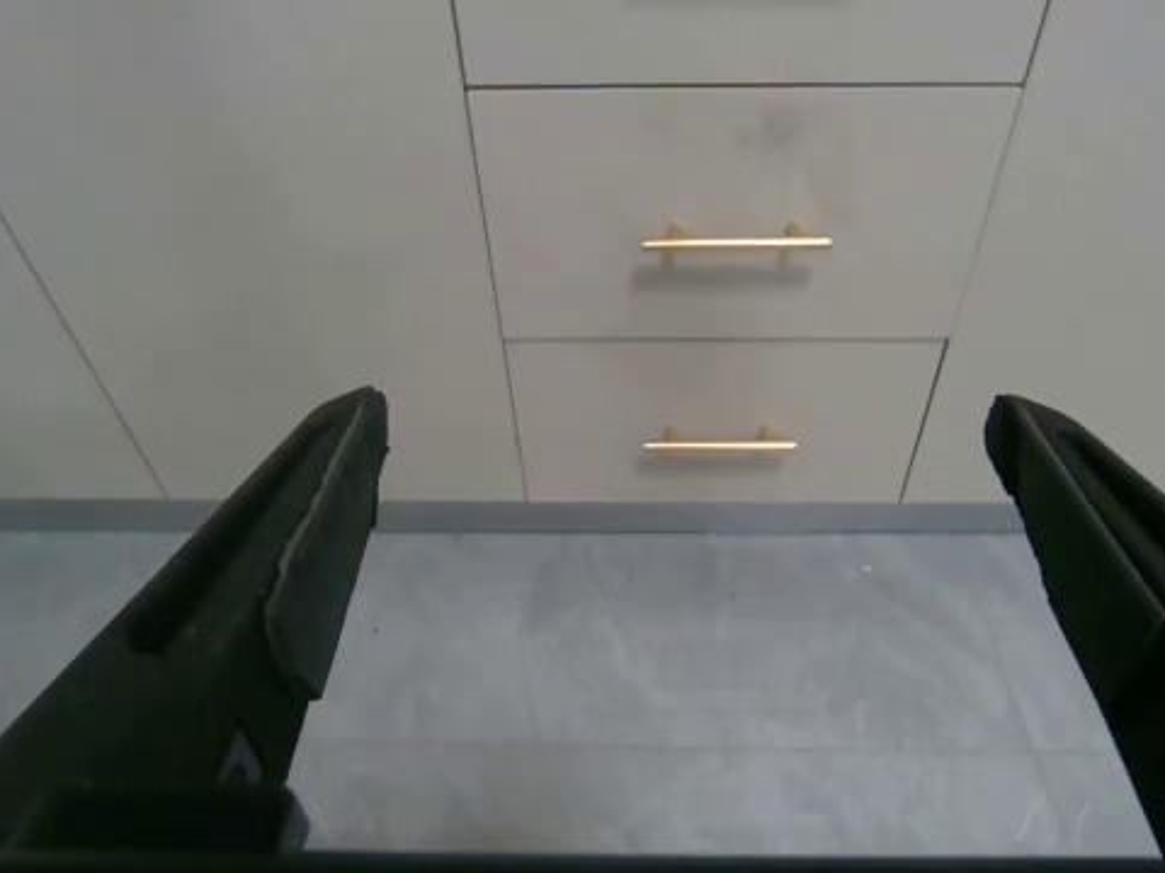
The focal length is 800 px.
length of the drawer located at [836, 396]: 15 in
